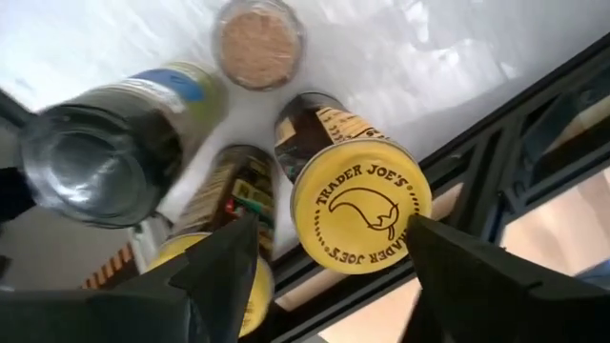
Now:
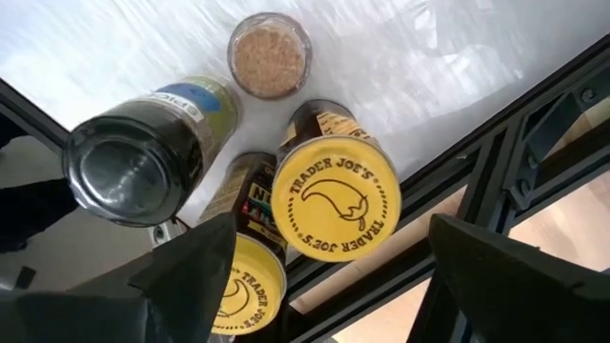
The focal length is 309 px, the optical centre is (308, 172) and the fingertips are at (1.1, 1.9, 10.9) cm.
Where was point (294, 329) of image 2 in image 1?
[277, 327]
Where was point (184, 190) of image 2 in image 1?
[159, 188]
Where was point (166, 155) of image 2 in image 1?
[139, 152]
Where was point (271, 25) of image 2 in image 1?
[261, 8]
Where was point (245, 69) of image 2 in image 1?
[232, 56]
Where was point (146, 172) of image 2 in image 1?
[117, 170]
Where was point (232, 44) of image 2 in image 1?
[218, 27]
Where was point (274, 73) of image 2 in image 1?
[264, 62]
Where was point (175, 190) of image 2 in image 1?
[149, 189]
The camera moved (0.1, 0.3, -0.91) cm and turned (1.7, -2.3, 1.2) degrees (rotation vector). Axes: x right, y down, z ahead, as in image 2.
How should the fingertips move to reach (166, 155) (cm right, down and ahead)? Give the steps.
Same point in image 1: (139, 152)
Lens distortion: small
Without the rotation = (139, 152) rotated by (-1.7, 2.3, -1.2) degrees = (155, 165)
Parallax in x = 155 − 166 = -11 px
Pixels from centre = 155 − 308 = -153 px
Depth = (focal length × move right − pixels from centre × move ahead) ÷ parallax = (309 × 0.1 − (-153) × (-0.91)) ÷ (-11) = (30.9 − 139.23) ÷ (-11) = -108.33 ÷ (-11) = 9.8 cm
Right of the camera = (x − centre x) × depth ÷ focal length = (166 − 308) × 9.8 ÷ 309 = -4.5 cm
Down from the camera = (y − centre y) × depth ÷ focal length = (155 − 172) × 9.8 ÷ 309 = -0.5 cm
Offset = (right, down, depth) − fingertips = (-4.5, -0.5, 9.8) − (1.1, 1.9, 10.9) = (-5.6, -2.4, -1.1) cm
Between the fingers? no
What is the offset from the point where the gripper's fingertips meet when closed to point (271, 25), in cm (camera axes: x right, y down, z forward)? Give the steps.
Same point in image 1: (261, 8)
Lens distortion: small
Without the rotation = (261, 8) rotated by (-1.7, 2.3, -1.2) degrees = (271, 21)
Parallax in y = 21 − 25 = -4 px, too small to triangulate
Estimated depth ≈ 13.3 cm
Right of the camera = (x − centre x) × depth ÷ focal length = (271 − 308) × 13.3 ÷ 309 = -1.6 cm
Down from the camera = (y − centre y) × depth ÷ focal length = (25 − 172) × 13.3 ÷ 309 = -6.3 cm
Offset = (right, down, depth) − fingertips = (-1.6, -6.3, 13.3) − (1.1, 1.9, 10.9) = (-2.7, -8.2, 2.4) cm
Between the fingers? no
